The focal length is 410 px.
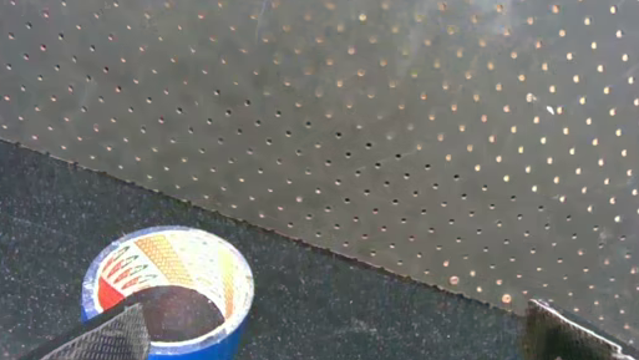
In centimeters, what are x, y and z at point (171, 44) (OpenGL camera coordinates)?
(-11.6, 10.7, -32.5)

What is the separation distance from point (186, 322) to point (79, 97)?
215 millimetres

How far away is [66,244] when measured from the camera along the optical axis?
288 mm

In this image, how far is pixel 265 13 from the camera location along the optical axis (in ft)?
1.007

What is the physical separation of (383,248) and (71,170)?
0.912ft

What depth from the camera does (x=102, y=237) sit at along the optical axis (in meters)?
0.304

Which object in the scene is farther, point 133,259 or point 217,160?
point 217,160

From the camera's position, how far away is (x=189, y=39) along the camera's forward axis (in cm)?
32.2

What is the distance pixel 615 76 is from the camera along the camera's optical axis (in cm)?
28.4

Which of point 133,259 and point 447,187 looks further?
point 447,187

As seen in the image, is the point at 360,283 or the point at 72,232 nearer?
the point at 72,232

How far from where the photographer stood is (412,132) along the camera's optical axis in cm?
32.0

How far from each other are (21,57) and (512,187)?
1.360 feet

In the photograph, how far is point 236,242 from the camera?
13.46 inches

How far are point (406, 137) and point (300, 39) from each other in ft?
0.365

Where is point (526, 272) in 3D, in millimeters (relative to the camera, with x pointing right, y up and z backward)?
(182, -81, -349)

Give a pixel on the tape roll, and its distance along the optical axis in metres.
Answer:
(168, 304), 0.272 metres

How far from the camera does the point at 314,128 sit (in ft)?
1.086
